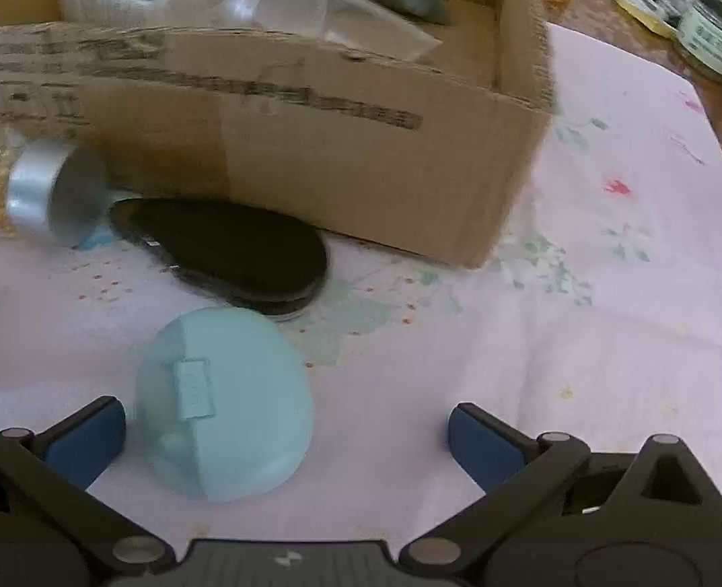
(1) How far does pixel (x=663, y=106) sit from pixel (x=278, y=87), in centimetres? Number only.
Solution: 30.2
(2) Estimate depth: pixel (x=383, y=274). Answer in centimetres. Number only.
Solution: 18.2
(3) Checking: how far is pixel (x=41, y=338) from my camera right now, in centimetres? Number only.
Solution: 14.9
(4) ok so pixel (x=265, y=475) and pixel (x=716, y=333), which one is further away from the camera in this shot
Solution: pixel (x=716, y=333)
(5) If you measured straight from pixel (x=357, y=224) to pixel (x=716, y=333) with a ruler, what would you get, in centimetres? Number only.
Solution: 17.7
